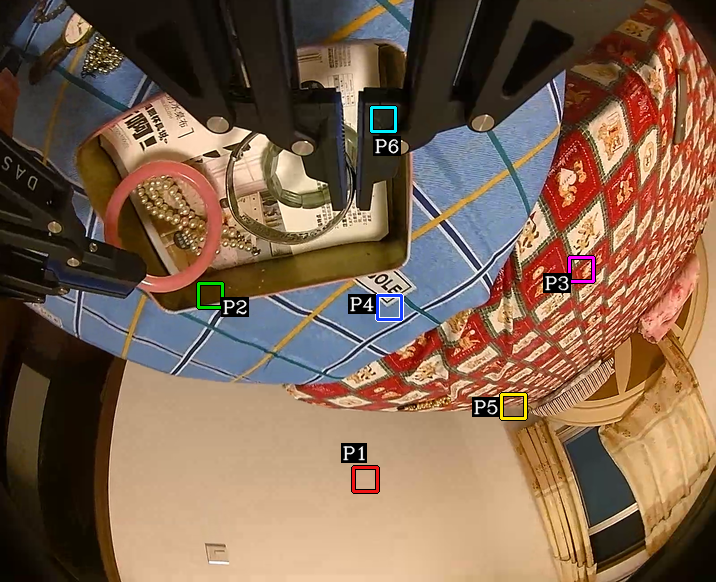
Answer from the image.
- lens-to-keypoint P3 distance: 32.4 centimeters
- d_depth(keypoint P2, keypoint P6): 12.2 centimeters
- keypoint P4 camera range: 27.9 centimeters
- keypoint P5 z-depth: 173.7 centimeters
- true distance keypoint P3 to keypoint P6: 43.2 centimeters
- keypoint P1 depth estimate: 116.7 centimeters
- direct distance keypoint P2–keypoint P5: 231.5 centimeters
